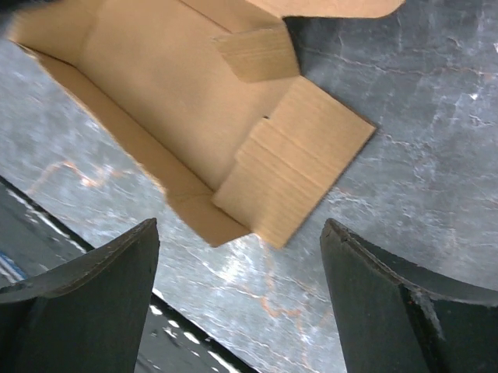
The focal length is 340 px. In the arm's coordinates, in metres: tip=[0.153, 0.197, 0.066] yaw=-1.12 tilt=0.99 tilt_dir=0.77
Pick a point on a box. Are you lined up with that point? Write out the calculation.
Box: pixel (177, 67)
Where the gripper would land if it went straight down: (278, 218)
Offset right in the image ≈ -0.074 m
Offset up in the image ≈ 0.102 m
Image right, in the arm's axes = (cos(yaw), sin(yaw)) = (cos(-1.12), sin(-1.12)) = (0.436, -0.900)
Image up, in the arm's axes = (-sin(yaw), cos(yaw)) = (0.900, 0.436)
Move = offset right · image right + offset up · image up = -0.074 · (0.436, -0.900) + 0.102 · (0.900, 0.436) = (0.060, 0.111) m
Goal = tip + move = (0.153, 0.197) + (0.060, 0.111) = (0.213, 0.308) m
Length of the move = √(0.060² + 0.111²) = 0.126 m
Lined up (within 0.02 m)? 0.126 ≥ 0.02, so no
